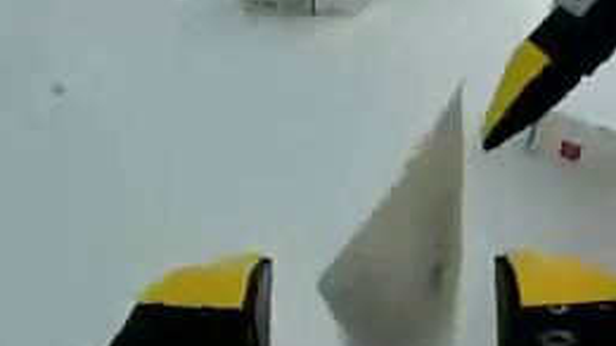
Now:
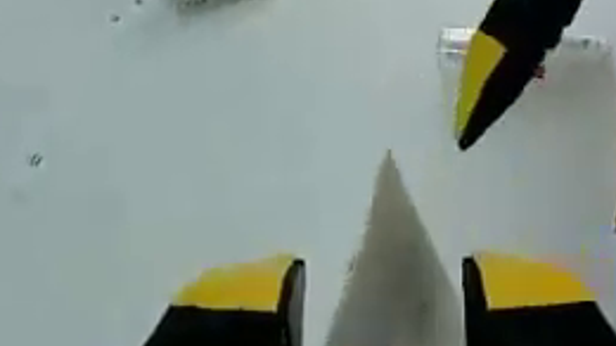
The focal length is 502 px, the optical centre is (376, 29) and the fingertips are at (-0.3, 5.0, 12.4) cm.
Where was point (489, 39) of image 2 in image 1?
[535, 49]
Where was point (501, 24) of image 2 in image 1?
[548, 39]
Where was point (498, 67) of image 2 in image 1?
[539, 75]
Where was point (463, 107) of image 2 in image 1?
[496, 106]
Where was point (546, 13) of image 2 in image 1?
[592, 37]
